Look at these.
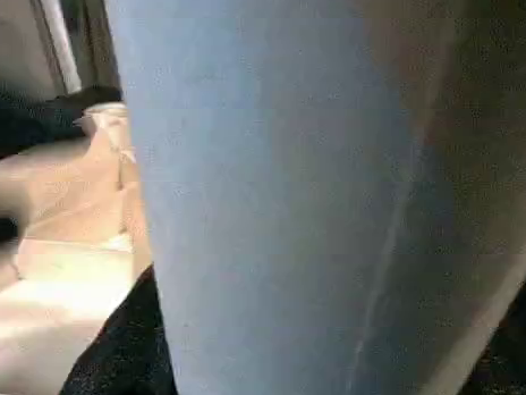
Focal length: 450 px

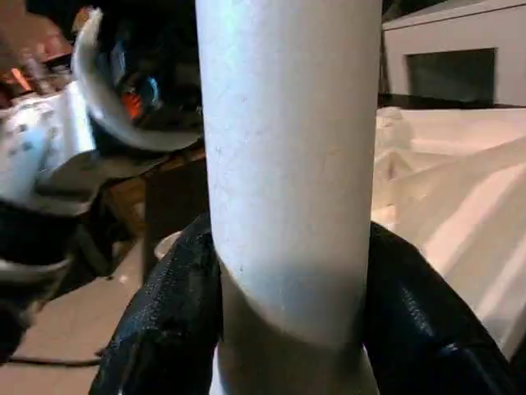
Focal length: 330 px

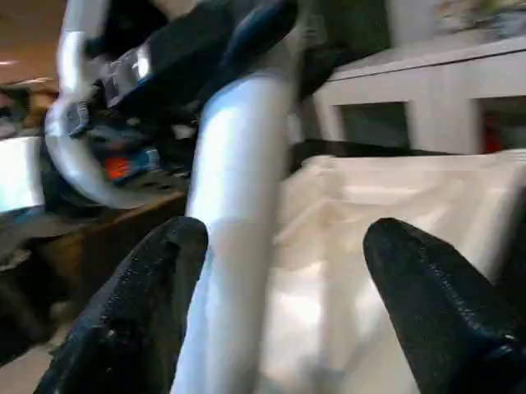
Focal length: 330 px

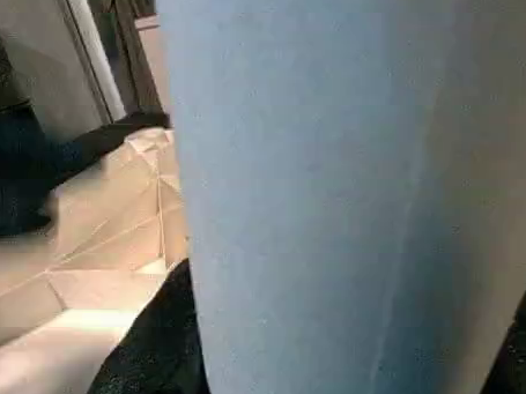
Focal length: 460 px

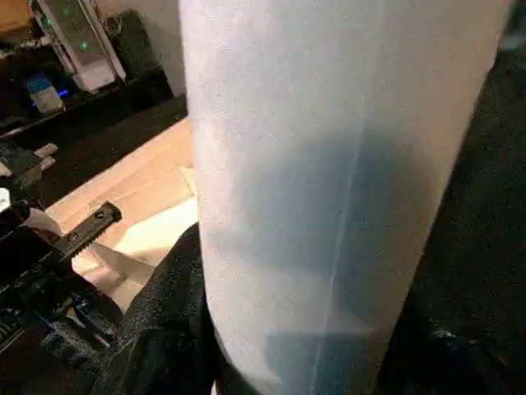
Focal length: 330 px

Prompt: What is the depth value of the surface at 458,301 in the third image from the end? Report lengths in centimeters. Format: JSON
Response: {"result_cm": 6.8}

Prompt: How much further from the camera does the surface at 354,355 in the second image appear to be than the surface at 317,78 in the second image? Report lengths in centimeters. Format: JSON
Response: {"result_cm": 2.2}

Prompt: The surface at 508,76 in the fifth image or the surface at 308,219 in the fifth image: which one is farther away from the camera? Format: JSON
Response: {"result": "surface at 508,76 in the fifth image"}

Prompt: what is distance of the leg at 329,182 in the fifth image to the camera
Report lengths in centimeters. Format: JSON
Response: {"result_cm": 4.5}

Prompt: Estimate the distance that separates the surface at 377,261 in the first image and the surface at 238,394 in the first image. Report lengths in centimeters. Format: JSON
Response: {"result_cm": 2.9}

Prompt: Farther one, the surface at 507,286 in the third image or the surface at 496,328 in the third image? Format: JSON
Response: {"result": "surface at 507,286 in the third image"}

